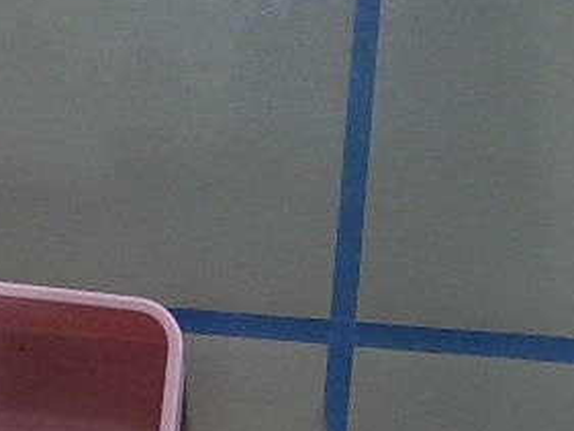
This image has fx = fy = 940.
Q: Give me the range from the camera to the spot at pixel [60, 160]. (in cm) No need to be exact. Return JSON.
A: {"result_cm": 40}
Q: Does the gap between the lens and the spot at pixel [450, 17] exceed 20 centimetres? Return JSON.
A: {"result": true}
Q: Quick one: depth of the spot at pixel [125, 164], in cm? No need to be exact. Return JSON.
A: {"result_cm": 40}
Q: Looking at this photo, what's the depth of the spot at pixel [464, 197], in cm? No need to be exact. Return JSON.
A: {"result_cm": 40}
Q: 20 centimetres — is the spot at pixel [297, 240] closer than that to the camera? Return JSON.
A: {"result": false}
